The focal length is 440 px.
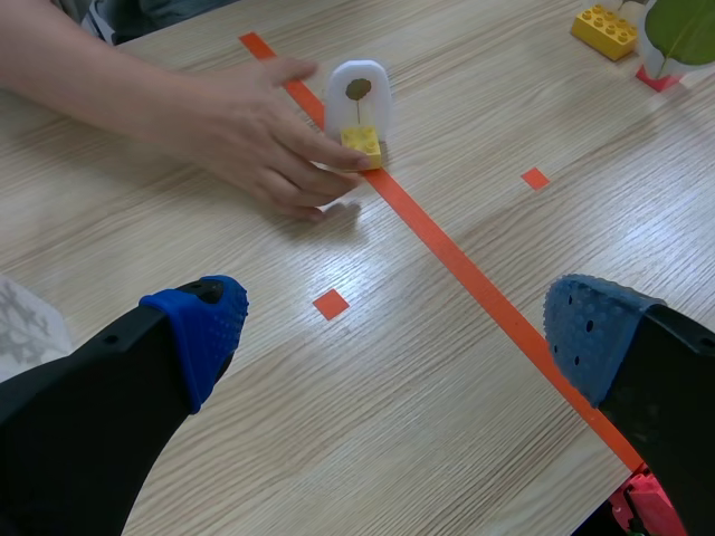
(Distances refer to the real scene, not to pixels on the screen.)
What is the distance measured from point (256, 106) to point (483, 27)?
11.84 inches

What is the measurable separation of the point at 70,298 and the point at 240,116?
7.34 inches

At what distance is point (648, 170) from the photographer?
38.9cm

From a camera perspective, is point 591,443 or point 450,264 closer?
point 591,443

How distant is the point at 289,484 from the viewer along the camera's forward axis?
273 mm

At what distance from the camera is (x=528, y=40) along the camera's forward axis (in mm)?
466

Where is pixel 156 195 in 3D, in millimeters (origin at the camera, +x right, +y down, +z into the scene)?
(-173, -68, 369)

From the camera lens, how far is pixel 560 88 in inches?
17.07

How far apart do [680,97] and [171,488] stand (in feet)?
1.83

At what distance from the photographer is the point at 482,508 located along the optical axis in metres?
0.27

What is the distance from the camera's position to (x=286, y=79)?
352 mm

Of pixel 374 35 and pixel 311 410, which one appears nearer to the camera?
pixel 311 410

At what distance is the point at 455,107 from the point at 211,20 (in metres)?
0.28

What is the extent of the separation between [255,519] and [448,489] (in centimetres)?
12.0

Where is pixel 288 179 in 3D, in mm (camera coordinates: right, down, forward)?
(-56, -75, 339)

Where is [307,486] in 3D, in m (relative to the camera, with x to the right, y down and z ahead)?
(-0.033, 0.131, 0.272)

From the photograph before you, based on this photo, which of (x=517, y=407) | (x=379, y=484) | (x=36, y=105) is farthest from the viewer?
(x=36, y=105)

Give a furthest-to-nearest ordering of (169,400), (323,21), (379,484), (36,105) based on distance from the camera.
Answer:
1. (323,21)
2. (36,105)
3. (379,484)
4. (169,400)

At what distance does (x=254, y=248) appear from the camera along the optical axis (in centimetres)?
34.8

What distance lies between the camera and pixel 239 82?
327 mm

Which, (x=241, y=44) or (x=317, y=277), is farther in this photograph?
(x=241, y=44)

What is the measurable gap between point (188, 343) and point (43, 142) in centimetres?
41.4

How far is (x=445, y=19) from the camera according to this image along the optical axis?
1.576 ft
